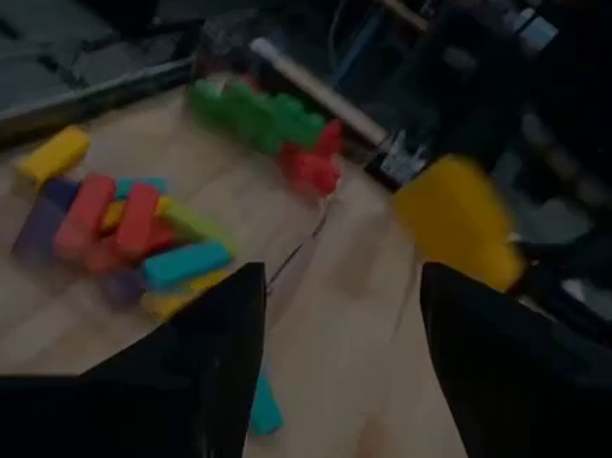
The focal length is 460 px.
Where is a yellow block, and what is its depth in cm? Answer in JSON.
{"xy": [452, 215], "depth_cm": 19.6}
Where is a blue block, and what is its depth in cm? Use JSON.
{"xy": [185, 262], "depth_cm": 36.4}
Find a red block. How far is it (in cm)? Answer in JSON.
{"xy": [79, 231], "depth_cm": 33.4}
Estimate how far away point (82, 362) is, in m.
0.304
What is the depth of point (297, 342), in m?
0.411
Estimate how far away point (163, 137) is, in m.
0.510
